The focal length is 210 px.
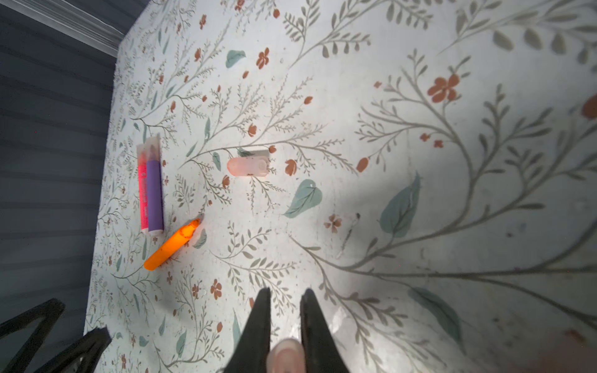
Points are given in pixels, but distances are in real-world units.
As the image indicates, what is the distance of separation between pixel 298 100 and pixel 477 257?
0.435 ft

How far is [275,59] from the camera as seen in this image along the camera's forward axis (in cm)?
17.6

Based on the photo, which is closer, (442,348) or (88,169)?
(442,348)

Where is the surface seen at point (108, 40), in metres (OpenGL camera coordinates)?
(-0.452, 0.336, -0.527)

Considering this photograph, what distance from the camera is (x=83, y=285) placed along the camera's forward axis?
0.483 metres

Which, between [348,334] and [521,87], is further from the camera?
[348,334]

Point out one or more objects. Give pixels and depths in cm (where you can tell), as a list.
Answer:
- held cap [286,353]
- loose cap [248,166]: 16.6 cm

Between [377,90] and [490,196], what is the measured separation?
7.3cm

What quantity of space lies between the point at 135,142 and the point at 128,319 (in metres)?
0.264

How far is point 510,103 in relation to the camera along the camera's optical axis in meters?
0.088

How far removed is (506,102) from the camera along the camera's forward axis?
0.088 m

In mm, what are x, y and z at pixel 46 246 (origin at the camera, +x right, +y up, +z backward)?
(-511, -128, -442)

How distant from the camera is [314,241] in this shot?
137 mm

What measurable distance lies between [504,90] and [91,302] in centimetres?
65.9

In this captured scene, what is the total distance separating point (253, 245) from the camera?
0.170 m

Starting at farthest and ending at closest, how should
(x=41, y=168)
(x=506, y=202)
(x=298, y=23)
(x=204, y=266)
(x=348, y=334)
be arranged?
(x=41, y=168) → (x=204, y=266) → (x=298, y=23) → (x=348, y=334) → (x=506, y=202)

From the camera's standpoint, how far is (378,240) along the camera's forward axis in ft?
0.373

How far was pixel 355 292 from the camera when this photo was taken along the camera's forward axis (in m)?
0.118
